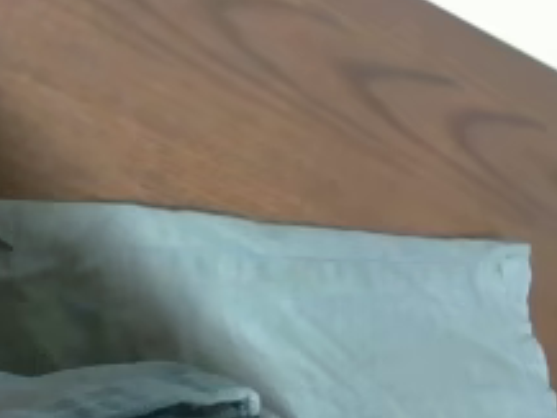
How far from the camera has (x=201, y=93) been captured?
516 millimetres

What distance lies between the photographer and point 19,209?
41.6 centimetres

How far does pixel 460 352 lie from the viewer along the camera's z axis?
1.816 ft

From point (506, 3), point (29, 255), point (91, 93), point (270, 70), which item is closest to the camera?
point (29, 255)

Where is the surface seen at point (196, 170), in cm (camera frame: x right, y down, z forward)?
(-5.0, -2.2, 49.1)

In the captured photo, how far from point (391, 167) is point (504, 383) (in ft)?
0.519

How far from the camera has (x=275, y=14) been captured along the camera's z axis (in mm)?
577

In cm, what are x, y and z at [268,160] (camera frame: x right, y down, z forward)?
(-0.9, -3.0, 52.5)

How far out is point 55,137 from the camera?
44.7 centimetres

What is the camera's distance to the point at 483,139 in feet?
2.114

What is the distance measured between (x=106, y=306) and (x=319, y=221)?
15.6cm

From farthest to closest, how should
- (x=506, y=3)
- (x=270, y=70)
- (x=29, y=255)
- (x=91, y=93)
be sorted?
(x=506, y=3)
(x=270, y=70)
(x=91, y=93)
(x=29, y=255)

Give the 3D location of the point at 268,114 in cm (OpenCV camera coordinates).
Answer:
(-0.9, -5.9, 54.0)

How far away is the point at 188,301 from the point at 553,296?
29.0 cm

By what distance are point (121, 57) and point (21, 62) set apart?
63mm

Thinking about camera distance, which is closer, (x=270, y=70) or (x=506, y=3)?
(x=270, y=70)

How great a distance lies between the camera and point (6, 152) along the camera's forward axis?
0.428m

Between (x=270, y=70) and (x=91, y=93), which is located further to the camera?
(x=270, y=70)

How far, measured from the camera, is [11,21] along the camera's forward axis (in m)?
0.460

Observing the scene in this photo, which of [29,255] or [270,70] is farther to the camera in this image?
[270,70]

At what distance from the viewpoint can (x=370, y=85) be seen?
600 millimetres

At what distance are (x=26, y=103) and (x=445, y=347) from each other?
300 millimetres

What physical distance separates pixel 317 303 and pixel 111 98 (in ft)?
0.562
